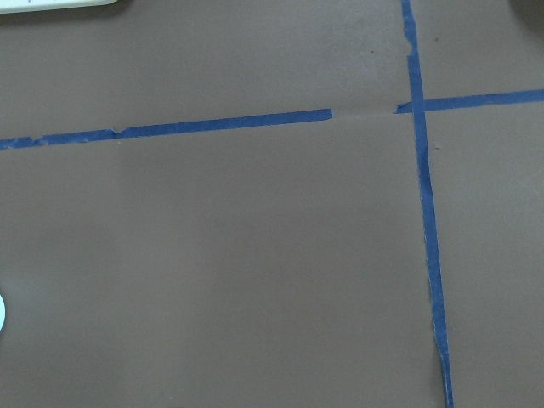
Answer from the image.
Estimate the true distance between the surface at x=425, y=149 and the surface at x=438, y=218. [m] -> 0.059 m
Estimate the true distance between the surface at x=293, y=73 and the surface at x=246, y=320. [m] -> 0.216 m
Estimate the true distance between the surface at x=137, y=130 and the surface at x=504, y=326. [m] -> 0.348 m
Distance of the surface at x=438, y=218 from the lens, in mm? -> Somewhere near 322 mm.
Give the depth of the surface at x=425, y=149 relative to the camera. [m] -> It's roughly 0.328 m from the lens.
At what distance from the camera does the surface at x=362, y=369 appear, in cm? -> Depth: 31.6 cm.
